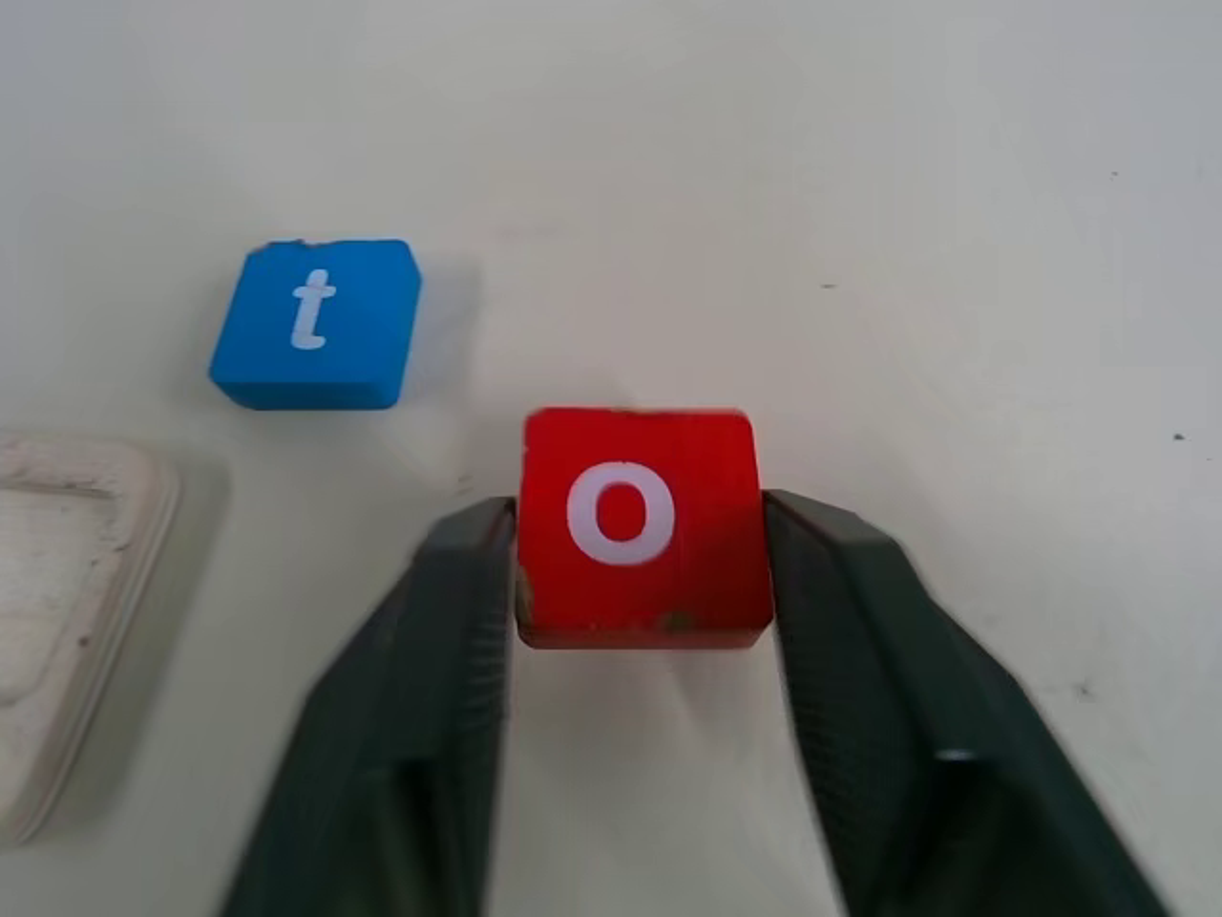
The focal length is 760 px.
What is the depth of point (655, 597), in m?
0.10
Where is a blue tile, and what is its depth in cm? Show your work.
Position in the image: (316, 335)
Endpoints: (224, 324), (411, 324)
Size in pixels = 411 − 224 = 187 px
Real size ≈ 3.3 cm
Depth = focal length × real size / size in pixels = 760 × 3.3 / 187 = 13.4 cm
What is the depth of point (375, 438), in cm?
13.4
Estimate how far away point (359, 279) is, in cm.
13.9
